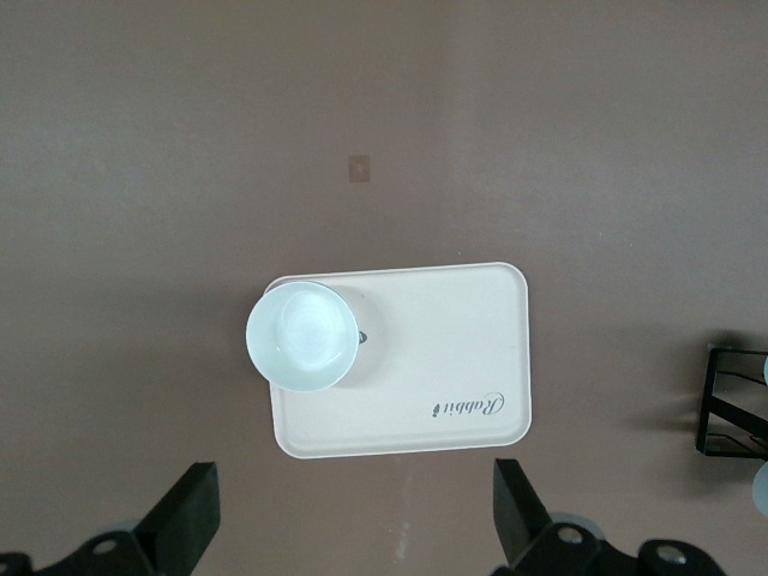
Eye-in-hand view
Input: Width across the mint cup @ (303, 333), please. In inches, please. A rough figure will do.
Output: 5 inches
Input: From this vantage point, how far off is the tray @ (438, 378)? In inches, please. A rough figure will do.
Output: 22 inches
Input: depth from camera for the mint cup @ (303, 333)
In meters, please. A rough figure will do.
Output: 0.53 meters
